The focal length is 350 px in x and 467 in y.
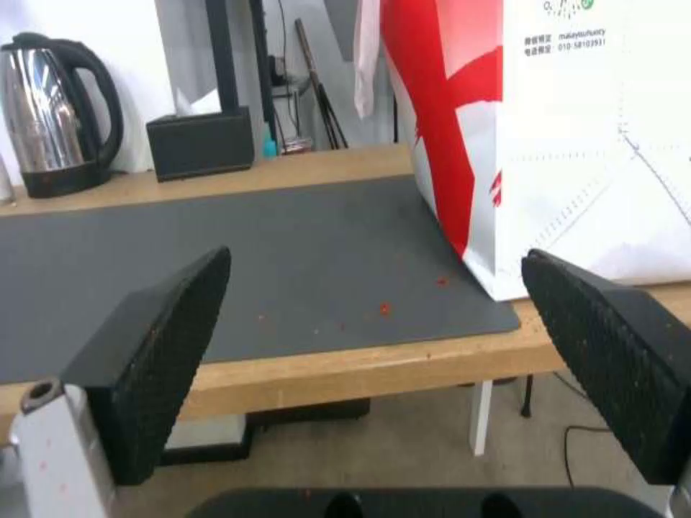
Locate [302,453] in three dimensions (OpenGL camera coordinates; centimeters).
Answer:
(-15.7, -50.4, -119.1)

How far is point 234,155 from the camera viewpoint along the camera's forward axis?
0.758 m

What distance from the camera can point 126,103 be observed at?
80.8 cm

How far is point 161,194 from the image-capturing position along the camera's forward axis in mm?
659

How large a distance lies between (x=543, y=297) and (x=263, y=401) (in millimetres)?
203

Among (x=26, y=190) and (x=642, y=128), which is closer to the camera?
(x=642, y=128)

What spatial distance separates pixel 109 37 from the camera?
76.5 centimetres

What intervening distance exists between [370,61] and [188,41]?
0.742 meters

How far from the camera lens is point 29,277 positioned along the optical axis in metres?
0.403

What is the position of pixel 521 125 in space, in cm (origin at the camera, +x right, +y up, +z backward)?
(13.4, 7.7, -26.8)

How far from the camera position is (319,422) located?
128.9 cm

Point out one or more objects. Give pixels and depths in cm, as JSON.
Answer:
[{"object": "bag", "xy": [576, 143], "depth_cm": 26.5}]

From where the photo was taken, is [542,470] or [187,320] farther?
[542,470]

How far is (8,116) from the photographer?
26.78 inches

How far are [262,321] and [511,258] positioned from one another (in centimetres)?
21.6

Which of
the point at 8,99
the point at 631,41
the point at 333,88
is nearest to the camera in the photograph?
the point at 631,41

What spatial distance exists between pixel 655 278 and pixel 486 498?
0.333 meters

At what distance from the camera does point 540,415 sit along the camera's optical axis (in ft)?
4.171
